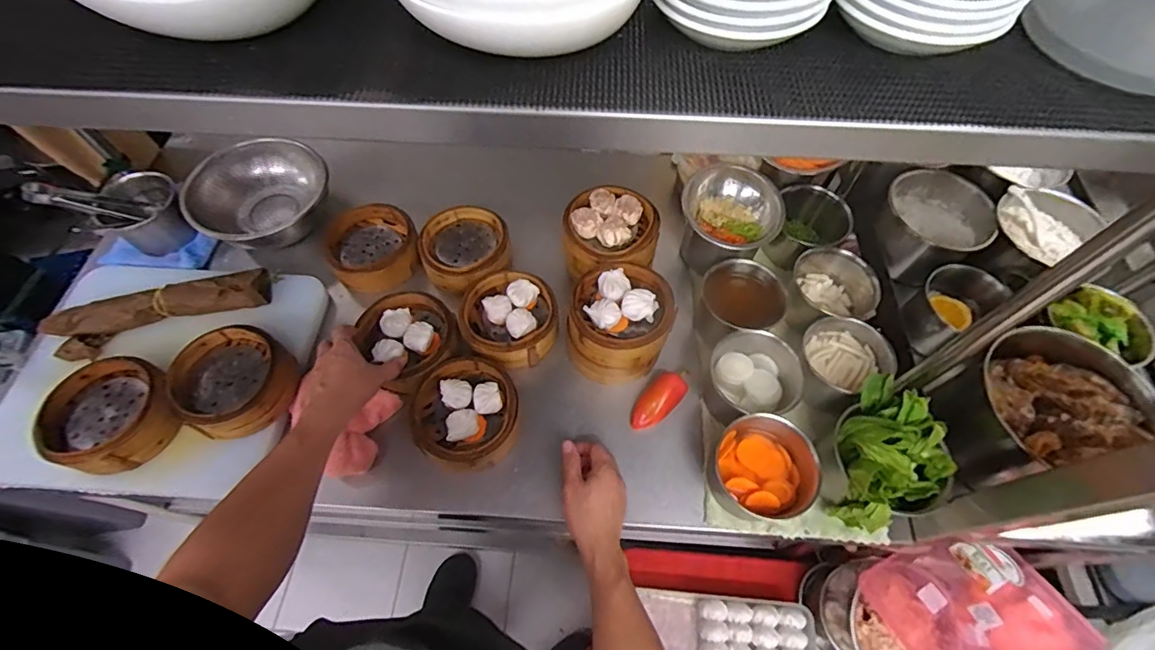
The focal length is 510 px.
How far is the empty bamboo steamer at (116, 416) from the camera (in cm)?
66.3
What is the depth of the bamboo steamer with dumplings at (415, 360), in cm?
74.8
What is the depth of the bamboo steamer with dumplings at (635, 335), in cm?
74.1
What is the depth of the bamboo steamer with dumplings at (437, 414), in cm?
70.6
